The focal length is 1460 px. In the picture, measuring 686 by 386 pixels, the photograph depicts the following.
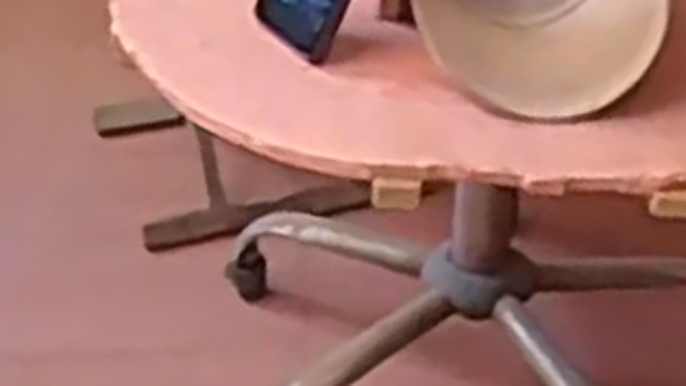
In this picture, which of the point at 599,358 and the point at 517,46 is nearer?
the point at 517,46

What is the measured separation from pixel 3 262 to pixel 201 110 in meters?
0.59

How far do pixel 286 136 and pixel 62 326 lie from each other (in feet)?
1.79

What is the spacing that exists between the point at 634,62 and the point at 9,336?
67.3cm

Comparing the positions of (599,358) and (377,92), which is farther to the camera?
(599,358)

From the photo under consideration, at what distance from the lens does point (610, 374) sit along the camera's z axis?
1.24m

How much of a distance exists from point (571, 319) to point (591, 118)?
372 millimetres

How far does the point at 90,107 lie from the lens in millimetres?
1673

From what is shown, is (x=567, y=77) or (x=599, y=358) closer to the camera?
(x=567, y=77)

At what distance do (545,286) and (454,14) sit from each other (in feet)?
1.27

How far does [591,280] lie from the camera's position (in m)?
1.26

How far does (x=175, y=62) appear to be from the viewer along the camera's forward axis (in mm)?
951

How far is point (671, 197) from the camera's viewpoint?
866mm

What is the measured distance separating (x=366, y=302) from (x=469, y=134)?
50.2 cm

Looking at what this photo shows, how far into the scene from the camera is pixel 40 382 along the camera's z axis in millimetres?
1268

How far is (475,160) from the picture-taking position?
86.3 centimetres

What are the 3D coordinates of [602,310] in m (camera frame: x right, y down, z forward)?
(0.222, 0.101, 1.251)

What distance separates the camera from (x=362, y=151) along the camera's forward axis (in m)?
0.86

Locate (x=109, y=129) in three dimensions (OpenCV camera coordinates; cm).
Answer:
(-25.3, -6.9, 159.7)

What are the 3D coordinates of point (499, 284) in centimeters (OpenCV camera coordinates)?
(12.9, 7.5, 119.7)

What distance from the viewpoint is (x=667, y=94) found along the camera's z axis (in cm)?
94.4
